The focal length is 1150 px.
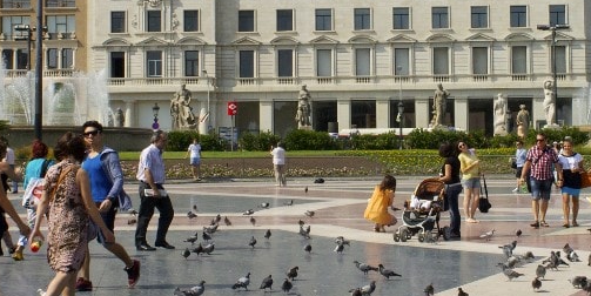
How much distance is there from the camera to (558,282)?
12.8 meters

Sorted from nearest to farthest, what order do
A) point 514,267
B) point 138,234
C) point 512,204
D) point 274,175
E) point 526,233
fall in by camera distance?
point 514,267 < point 138,234 < point 526,233 < point 512,204 < point 274,175

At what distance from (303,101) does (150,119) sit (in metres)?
15.0

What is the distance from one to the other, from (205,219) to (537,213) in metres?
6.58

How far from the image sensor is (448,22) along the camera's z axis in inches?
2959

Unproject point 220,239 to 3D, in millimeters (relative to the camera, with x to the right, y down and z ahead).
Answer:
(-1203, 1461, 18506)

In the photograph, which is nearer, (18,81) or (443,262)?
(443,262)

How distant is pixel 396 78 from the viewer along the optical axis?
7532 cm

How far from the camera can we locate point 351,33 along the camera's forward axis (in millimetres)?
76025

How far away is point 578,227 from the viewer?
20430 mm

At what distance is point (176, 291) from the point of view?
36.9 feet

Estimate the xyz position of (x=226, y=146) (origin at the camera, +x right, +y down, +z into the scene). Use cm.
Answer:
(-351, -9, 5862)

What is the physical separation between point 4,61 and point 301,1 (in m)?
21.0

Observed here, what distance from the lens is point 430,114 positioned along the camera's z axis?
74.6m

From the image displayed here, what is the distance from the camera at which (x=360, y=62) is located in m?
76.1

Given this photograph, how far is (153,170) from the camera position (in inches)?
621

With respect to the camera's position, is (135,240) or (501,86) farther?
(501,86)

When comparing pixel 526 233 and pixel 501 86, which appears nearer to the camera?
pixel 526 233

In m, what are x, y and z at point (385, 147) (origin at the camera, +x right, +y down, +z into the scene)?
(4.08, -0.03, 51.64)

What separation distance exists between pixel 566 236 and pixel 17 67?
65.8m

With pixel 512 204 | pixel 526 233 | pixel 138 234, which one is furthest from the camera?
pixel 512 204

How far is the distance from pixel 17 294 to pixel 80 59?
68843 mm

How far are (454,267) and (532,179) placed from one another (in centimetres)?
616
